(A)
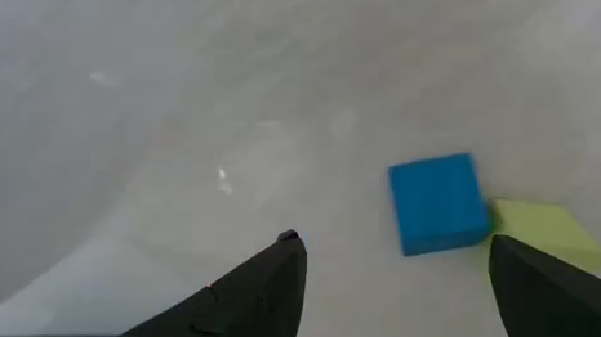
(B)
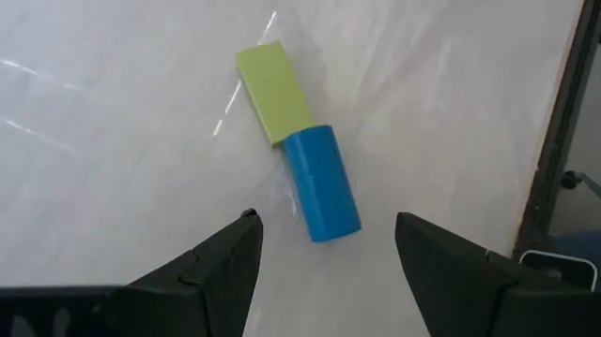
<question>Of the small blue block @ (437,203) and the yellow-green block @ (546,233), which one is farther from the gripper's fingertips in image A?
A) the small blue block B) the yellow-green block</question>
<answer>B</answer>
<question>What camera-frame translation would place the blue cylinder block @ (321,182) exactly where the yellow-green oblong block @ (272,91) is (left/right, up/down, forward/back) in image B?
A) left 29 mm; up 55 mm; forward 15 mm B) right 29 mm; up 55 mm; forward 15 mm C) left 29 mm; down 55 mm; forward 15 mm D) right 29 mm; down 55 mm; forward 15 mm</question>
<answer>A</answer>
